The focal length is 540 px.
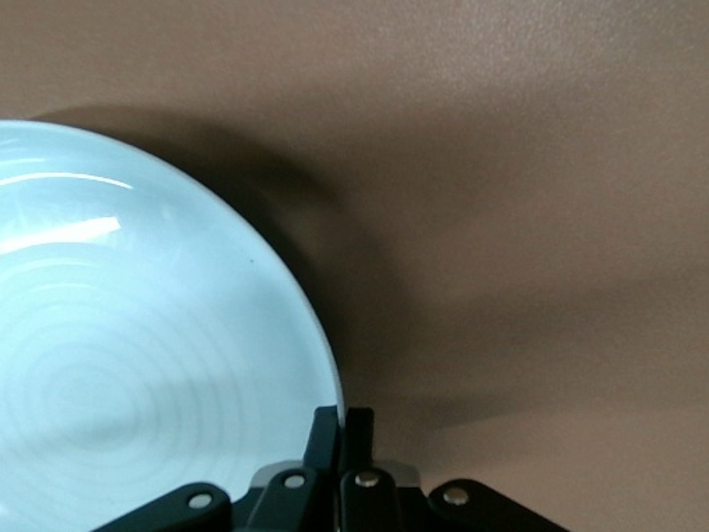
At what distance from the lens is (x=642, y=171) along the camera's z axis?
0.453 feet

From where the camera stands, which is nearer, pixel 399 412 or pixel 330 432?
pixel 330 432

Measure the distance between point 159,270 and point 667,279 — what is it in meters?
0.14

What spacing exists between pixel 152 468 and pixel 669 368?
0.526ft

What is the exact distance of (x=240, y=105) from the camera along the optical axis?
14.7cm

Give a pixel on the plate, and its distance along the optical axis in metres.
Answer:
(99, 353), 0.166 metres

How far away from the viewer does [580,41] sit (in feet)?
0.43

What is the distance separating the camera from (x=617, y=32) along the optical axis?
129mm

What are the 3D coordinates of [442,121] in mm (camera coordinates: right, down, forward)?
(23, -38, 141)

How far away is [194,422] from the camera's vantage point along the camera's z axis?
0.17m

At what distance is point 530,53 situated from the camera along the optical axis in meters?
0.13

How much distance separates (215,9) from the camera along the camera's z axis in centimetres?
14.0

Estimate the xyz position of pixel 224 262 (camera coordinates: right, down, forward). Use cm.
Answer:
(-3.5, -0.1, 15.0)

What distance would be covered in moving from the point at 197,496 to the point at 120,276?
7.0 cm

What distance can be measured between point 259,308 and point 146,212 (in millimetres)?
40

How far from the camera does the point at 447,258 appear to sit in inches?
6.02

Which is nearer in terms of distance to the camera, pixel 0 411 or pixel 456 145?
pixel 456 145
